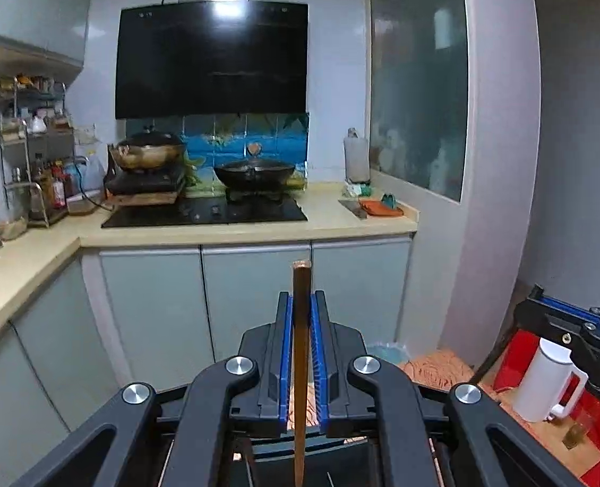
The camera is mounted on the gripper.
closer one? the spot at (43, 279) / the spot at (143, 159)
Answer:
spot at (43, 279)
how far between the spot at (341, 446) and the spot at (43, 279)
Report lengths in meters. No need to be exact. Digits only.
Answer:
0.84
Let me know the depth of the spot at (341, 446). Report lengths in meters. No need to be exact. Digits only.
Answer:
0.26
I'd like the distance from the camera to the spot at (126, 211). Report lengths in meters. No need to be exact. Digits only.
Answer:
1.16
From this vantage point, how far off is the spot at (306, 45), in meters? No need to be exact. Digits only.
Answer:
1.24
